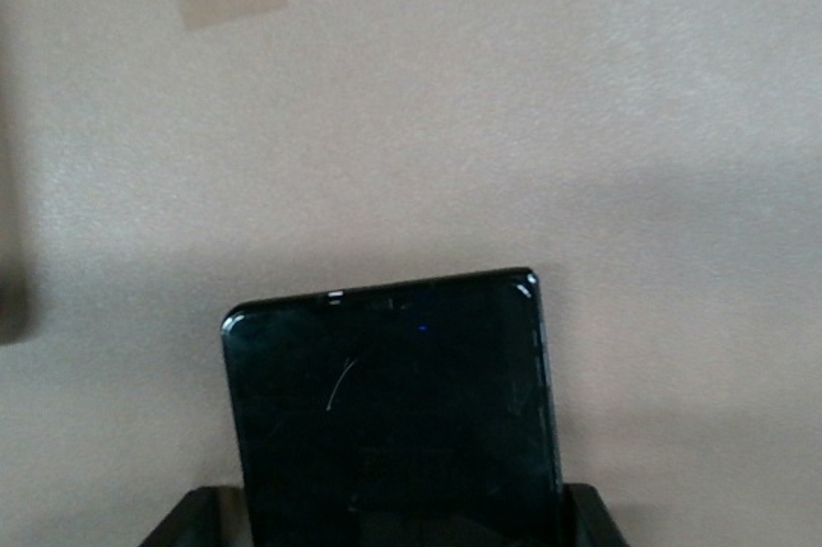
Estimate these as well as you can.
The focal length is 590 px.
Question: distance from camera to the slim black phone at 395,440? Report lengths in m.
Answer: Approx. 0.128 m.

